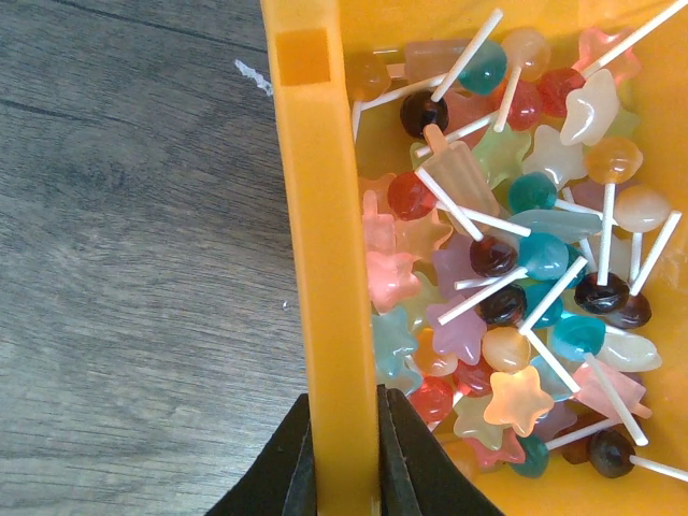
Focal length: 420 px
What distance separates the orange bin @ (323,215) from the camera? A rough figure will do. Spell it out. Six centimetres
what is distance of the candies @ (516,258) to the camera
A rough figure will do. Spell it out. Twelve centimetres
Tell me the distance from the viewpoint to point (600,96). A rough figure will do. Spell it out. Twelve centimetres
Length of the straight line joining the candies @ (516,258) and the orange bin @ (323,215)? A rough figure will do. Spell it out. Eight centimetres
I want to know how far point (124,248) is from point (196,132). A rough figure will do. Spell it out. Four centimetres
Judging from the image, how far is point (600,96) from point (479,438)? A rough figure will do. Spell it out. Eleven centimetres
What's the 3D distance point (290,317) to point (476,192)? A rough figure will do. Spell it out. Seven centimetres
